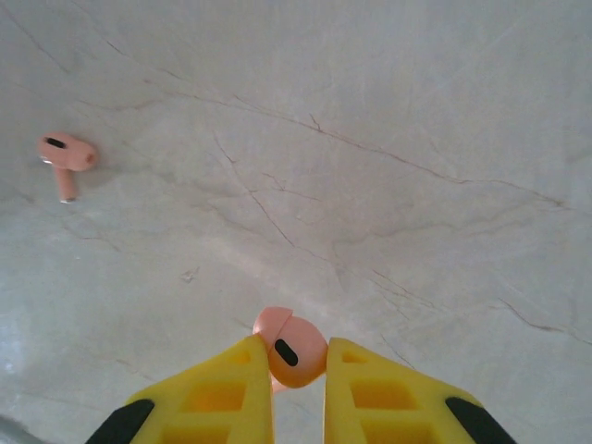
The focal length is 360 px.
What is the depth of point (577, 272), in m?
0.144
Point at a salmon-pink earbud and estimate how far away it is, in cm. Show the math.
Pixel: (297, 346)
Edges: (279, 307), (306, 383)
Apparent span = √((306 − 279)² + (383 − 307)²) = 81 px
Physical span ≈ 1.9 cm
Distance = focal length × physical span ÷ apparent span = 360 × 1.9 ÷ 81 = 8.4 cm
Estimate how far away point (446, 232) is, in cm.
14.9
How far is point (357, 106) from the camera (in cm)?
14.1
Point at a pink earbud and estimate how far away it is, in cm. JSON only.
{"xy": [68, 154], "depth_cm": 15.7}
